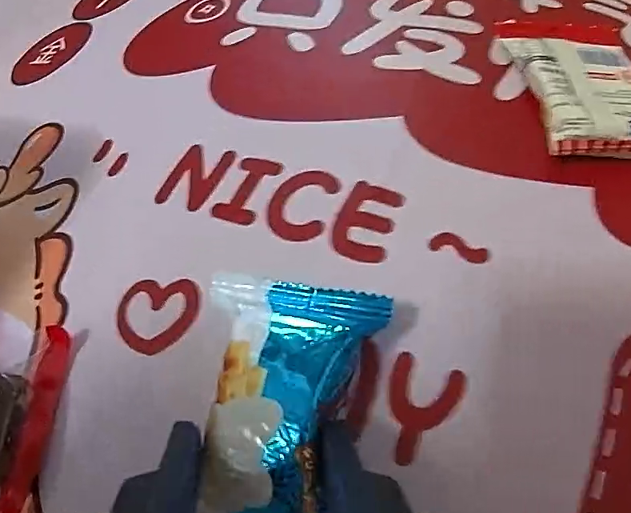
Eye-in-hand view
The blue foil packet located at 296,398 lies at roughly 0.11 m from the camera.
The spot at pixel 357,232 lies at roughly 0.17 m from the camera.
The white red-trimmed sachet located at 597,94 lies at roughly 0.18 m from the camera.
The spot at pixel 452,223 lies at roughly 0.17 m from the camera.
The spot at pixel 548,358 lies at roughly 0.14 m from the camera.
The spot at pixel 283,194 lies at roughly 0.18 m from the camera.
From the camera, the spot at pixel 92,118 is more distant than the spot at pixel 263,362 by 0.10 m.
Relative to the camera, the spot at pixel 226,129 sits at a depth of 0.20 m.
